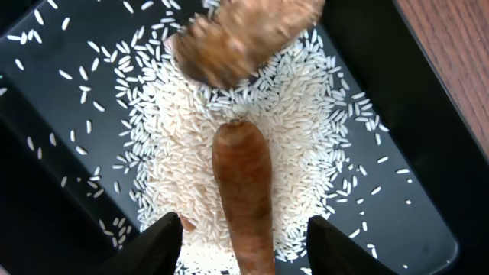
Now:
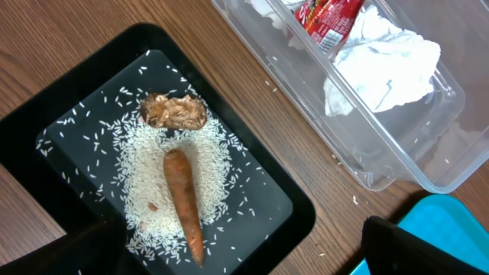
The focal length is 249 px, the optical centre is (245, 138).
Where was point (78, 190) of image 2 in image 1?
[58, 174]
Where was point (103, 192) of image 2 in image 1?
[100, 181]
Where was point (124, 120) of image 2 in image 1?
[136, 43]
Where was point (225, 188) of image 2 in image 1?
[328, 202]
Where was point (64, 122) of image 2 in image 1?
[22, 39]
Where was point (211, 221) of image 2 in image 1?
[291, 257]
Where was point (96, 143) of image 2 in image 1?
[84, 89]
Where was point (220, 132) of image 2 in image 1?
[335, 84]
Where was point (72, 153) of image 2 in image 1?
[41, 103]
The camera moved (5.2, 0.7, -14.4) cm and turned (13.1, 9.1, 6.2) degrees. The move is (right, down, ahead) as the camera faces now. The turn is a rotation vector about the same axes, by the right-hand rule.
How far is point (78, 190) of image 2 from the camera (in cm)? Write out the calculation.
Same point in image 1: (58, 174)
Lens distortion: small
Corrected for the turn = (58, 174) rotated by (-13.1, -9.1, -6.2) degrees = (-23, 274)
Parallax in x = -23 - 78 = -101 px
Pixels from centre = -23 - 245 = -268 px
Depth = (focal length * move right - pixels from centre * move ahead) / parallax = (249 * 5.2 - (-268) * (-14.4)) / (-101) = (1294.8 - 3859.2) / (-101) = -2564.4 / (-101) = 25.4 cm
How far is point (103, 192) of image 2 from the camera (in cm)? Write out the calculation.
Same point in image 1: (100, 181)
Lens distortion: small
Corrected for the turn = (100, 181) rotated by (-13.1, -9.1, -6.2) degrees = (36, 274)
Parallax in y = 274 - 192 = 82 px
Pixels from centre = 274 - 138 = 136 px
Depth = (focal length * move down - pixels from centre * move ahead) / parallax = (249 * 0.7 - 136 * (-14.4)) / 82 = (174.3 - (-1958.4)) / 82 = 2132.7 / 82 = 26.0 cm
